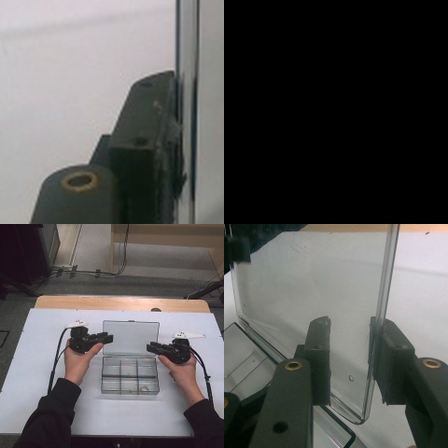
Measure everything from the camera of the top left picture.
How far is the spot at pixel (54,65) from where the picture was taken (inches)? Tell me briefly.
Its depth is about 9.7 inches.
Taking depth into account, what's the distance between the spot at pixel (164,28) and the spot at pixel (54,65) (inches)? Tell me briefly.
roughly 3.8 inches
What's the camera's distance to the spot at pixel (131,13) (inches)? Tell me briefly.
12.1 inches, roughly.
